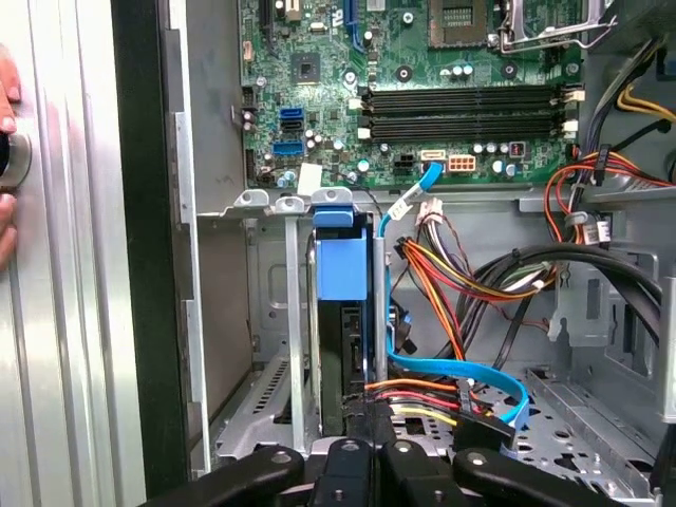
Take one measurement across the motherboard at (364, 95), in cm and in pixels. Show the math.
Real size: about 24.1 cm
Endpoints: (242, 95), (582, 95)
Size in pixels = 582 - 242 = 340 px
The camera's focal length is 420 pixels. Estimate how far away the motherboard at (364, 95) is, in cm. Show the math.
Depth = focal length * real size / size in pixels = 420 * 24.1 / 340 = 29.8 cm
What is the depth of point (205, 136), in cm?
25.6
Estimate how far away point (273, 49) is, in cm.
31.1
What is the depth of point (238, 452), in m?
0.198
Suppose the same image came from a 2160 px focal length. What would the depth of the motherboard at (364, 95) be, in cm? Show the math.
Depth = focal length * real size / size in pixels = 2160 * 24.1 / 340 = 153.1 cm
